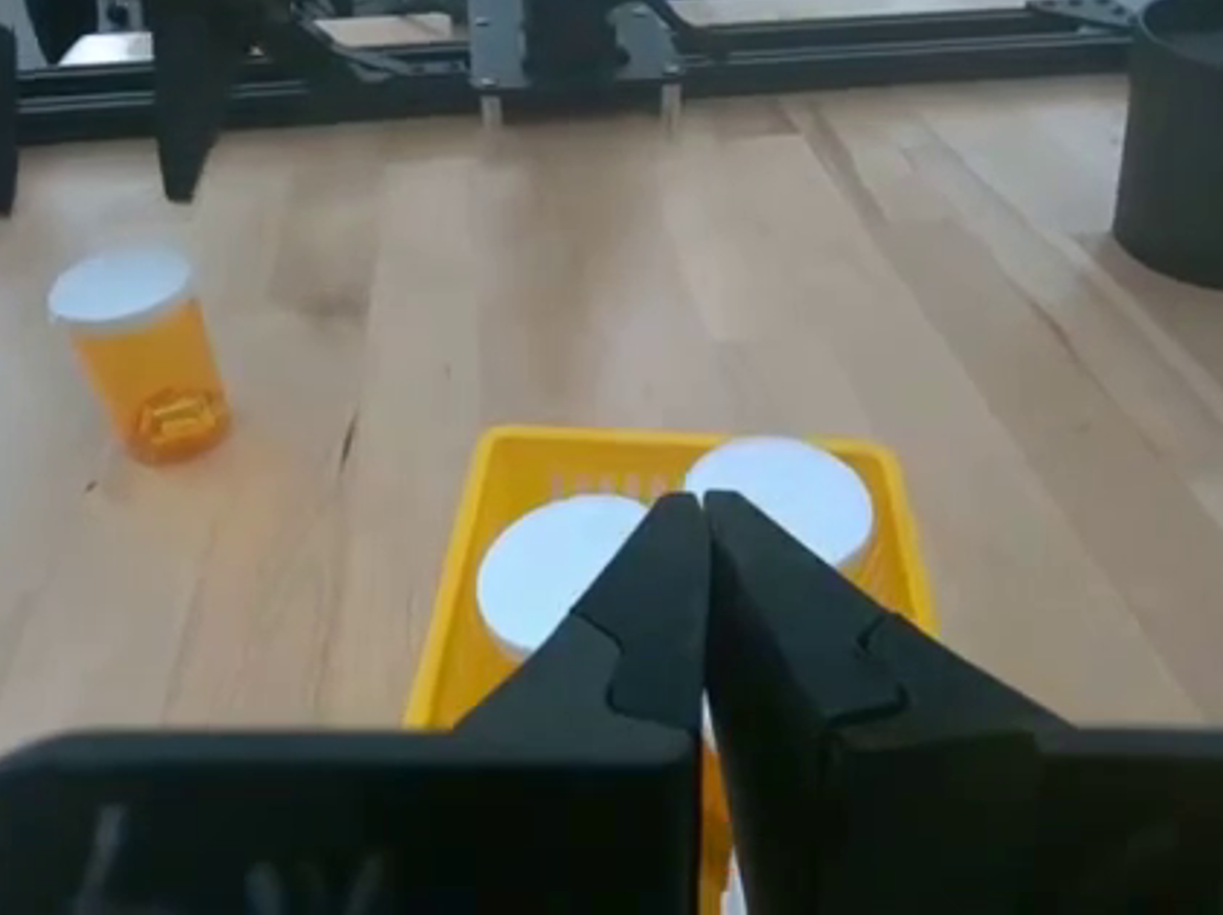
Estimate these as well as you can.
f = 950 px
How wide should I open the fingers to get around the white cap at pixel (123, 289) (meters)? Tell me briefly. The width across the white cap at pixel (123, 289) works out to 0.044 m.
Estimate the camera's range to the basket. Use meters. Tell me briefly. The estimated depth of the basket from the camera is 0.265 m.
